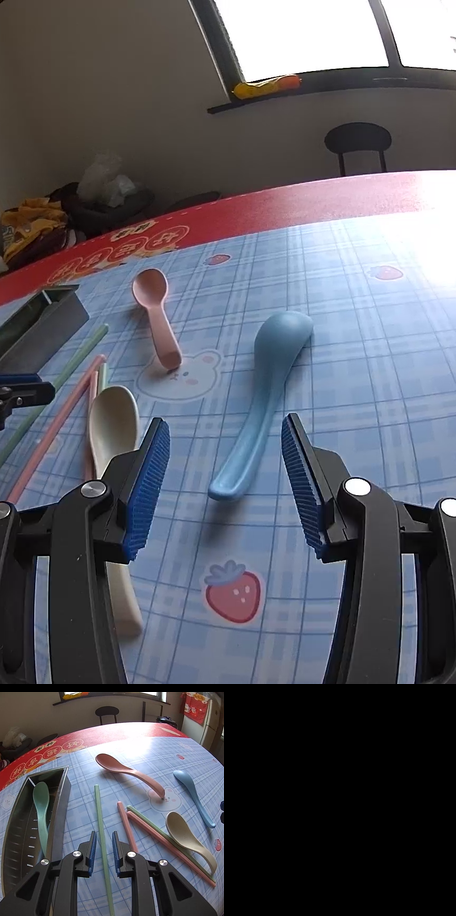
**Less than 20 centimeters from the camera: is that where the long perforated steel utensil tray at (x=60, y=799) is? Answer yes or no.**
yes

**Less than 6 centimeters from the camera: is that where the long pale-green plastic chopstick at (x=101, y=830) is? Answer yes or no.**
no

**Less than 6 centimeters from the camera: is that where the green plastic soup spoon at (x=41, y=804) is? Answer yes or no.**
no

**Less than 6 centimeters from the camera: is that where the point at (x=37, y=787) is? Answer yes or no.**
no

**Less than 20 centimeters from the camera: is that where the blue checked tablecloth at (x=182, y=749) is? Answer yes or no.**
no

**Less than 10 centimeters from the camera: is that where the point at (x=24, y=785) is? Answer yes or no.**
no

